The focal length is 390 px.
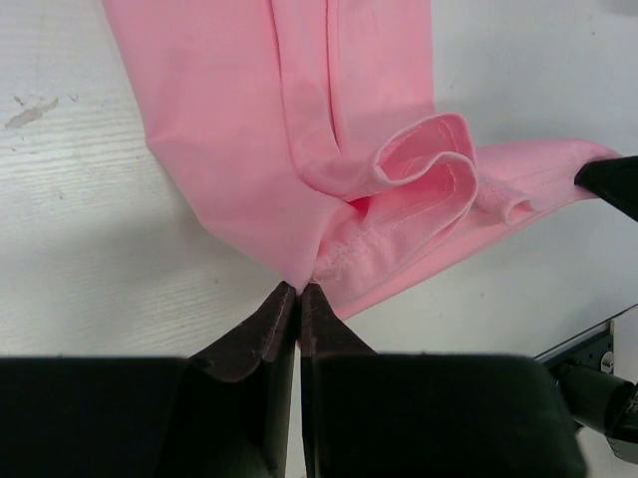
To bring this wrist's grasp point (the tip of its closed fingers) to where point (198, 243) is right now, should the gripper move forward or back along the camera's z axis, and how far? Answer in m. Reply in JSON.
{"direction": "forward", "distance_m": 0.101}

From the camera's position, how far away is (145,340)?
0.24m

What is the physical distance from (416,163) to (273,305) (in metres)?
0.08

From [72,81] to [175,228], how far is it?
3.83 inches

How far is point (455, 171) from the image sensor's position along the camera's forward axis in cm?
15.5

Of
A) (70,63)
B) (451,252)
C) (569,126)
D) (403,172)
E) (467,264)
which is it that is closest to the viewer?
(403,172)

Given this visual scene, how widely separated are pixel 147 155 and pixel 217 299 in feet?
0.33

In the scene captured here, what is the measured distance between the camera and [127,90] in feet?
0.73

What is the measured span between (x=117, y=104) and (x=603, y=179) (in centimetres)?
26.9

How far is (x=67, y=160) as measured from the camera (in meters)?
0.21

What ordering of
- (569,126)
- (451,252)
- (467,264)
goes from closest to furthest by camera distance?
(451,252) < (467,264) < (569,126)

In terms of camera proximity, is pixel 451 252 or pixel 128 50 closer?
pixel 451 252

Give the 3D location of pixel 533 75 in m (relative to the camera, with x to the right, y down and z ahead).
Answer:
(0.213, -0.166, 0.374)

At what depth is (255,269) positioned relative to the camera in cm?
26.9

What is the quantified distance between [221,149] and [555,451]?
239 mm

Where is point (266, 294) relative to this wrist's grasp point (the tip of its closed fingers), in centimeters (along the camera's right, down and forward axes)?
(-2.8, 1.8, 12.6)

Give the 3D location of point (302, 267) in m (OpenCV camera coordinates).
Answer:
(-0.004, 0.008, 0.141)

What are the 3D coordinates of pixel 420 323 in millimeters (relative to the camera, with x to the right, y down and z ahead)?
(93, 68, 342)

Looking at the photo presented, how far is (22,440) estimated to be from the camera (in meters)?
0.03

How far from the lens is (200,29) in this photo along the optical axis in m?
0.23

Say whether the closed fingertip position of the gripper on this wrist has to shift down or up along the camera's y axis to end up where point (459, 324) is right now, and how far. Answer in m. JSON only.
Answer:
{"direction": "down", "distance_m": 0.057}

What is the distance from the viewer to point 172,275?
245 millimetres

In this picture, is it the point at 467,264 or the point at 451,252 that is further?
the point at 467,264

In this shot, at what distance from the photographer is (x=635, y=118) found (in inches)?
18.06

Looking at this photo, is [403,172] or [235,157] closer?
[403,172]

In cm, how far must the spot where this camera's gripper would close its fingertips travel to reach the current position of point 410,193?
6.1

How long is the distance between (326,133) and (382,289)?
14.2 centimetres
